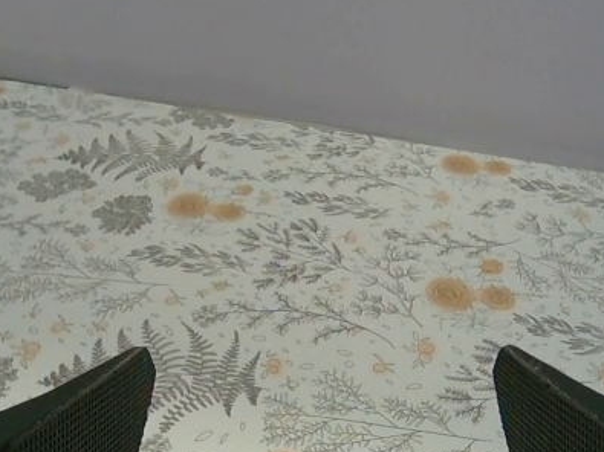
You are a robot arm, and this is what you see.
**How far apart are pixel column 522, row 257 and pixel column 583, row 6 in real space, point to point, in cm?**
25.7 cm

**What's nearer the camera in this picture, pixel column 436, row 103 or pixel column 198, row 319?**
pixel column 198, row 319

**depth from camera for pixel column 592, row 329
Answer in cm.**
46.8 cm

**Distance of pixel column 583, row 6 from the lens, in cm?**
58.8 cm

**Range to pixel column 124, row 341, in cm?**
45.6 cm

